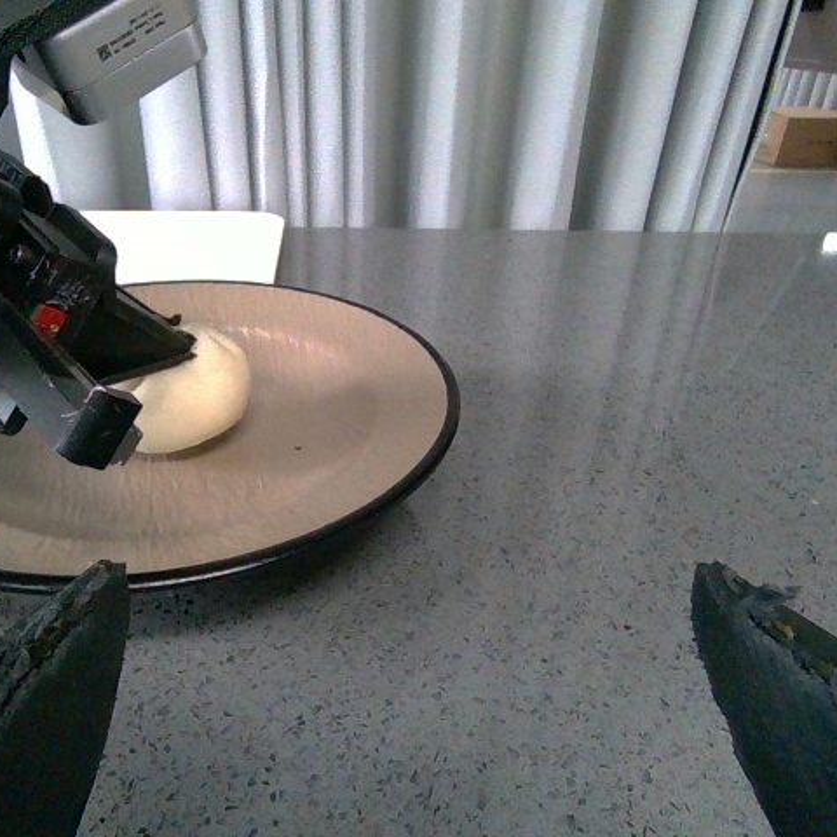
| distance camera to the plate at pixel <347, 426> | 28.1 cm |
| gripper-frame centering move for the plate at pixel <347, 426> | Left: 0.5 cm, then down: 7.1 cm |
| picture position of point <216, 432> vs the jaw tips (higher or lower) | Higher |
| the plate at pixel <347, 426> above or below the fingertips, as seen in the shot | Above |
